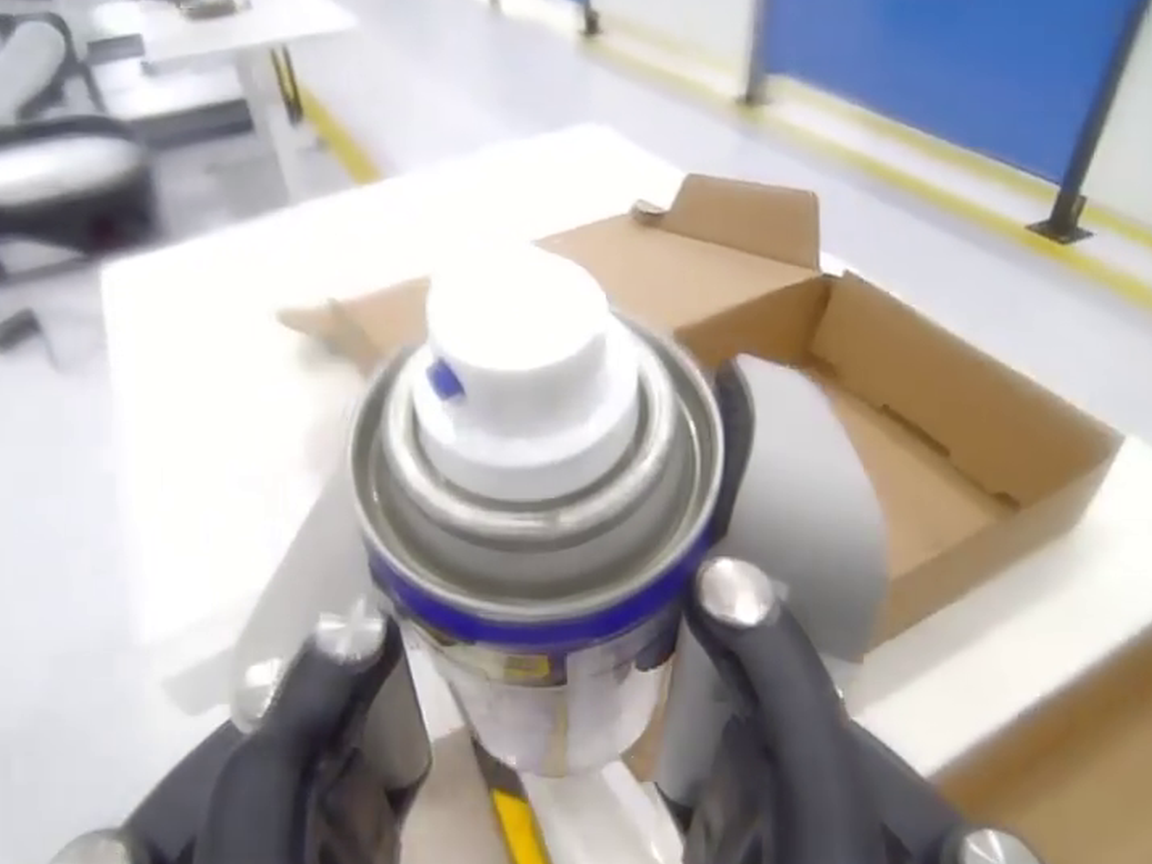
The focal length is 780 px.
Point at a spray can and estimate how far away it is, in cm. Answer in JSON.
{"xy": [540, 456], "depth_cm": 6.9}
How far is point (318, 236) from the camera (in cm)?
79.9
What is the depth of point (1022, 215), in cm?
234.3
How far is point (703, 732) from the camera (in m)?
0.09
